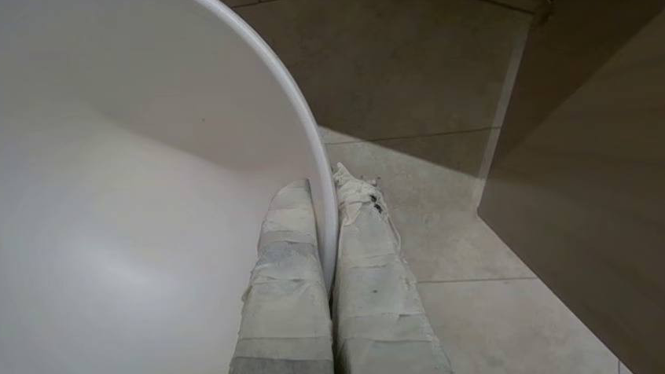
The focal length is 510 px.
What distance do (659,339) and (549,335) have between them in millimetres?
888

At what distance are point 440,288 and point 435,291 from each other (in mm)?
13

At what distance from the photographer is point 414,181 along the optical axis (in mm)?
1175

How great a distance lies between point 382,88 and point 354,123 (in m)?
0.098

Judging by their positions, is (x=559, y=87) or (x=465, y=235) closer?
(x=559, y=87)

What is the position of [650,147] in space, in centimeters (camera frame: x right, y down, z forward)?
(26.3, -3.2, 45.2)

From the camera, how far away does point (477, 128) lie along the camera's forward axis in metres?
1.146

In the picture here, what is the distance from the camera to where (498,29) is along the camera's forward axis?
1122 mm

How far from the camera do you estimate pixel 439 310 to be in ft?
3.945

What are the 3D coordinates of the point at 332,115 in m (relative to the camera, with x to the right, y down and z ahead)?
(-0.004, -0.161, 1.176)

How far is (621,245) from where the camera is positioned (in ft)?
1.507

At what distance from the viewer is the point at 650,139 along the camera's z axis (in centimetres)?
45.6

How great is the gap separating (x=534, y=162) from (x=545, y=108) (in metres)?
0.088

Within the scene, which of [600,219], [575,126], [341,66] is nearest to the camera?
[600,219]

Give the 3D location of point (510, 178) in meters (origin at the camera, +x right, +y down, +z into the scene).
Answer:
(0.305, -0.012, 0.918)

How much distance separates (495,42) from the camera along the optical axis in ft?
3.693

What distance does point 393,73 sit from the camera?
1154 millimetres

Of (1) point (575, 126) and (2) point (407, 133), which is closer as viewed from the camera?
(1) point (575, 126)

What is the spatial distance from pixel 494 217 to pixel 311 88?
0.492 meters

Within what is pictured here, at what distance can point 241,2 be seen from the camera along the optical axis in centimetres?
116.6

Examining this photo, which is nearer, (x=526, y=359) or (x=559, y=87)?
(x=559, y=87)

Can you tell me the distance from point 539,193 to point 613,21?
22.7cm

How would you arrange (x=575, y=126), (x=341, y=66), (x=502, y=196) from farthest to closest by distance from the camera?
1. (x=341, y=66)
2. (x=502, y=196)
3. (x=575, y=126)
